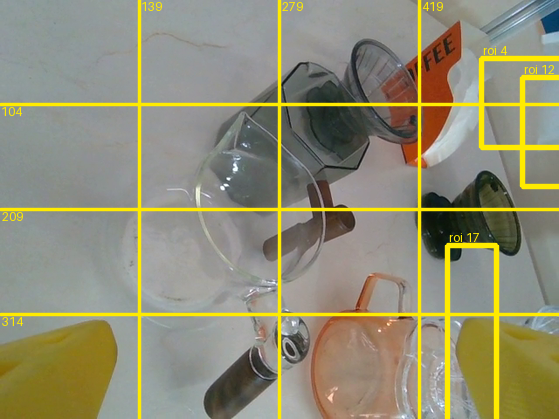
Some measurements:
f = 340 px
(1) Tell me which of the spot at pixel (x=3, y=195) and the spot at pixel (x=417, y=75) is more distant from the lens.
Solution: the spot at pixel (x=417, y=75)
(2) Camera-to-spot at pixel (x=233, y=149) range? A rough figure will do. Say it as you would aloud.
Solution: one hundred ninety-one millimetres
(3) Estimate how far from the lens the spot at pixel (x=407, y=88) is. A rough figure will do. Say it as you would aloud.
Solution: three hundred sixty-five millimetres
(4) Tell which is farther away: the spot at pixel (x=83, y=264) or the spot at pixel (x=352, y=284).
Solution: the spot at pixel (x=352, y=284)
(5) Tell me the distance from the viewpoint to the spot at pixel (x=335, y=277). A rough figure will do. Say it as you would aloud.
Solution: three hundred thirty-two millimetres
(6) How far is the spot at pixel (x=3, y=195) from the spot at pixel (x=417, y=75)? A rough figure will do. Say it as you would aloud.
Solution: four hundred fifty-four millimetres
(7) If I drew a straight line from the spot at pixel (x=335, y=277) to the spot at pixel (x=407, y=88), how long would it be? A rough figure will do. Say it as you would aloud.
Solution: two hundred fourteen millimetres
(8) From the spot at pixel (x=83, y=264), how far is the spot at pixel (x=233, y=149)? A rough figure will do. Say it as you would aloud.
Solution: one hundred eighteen millimetres
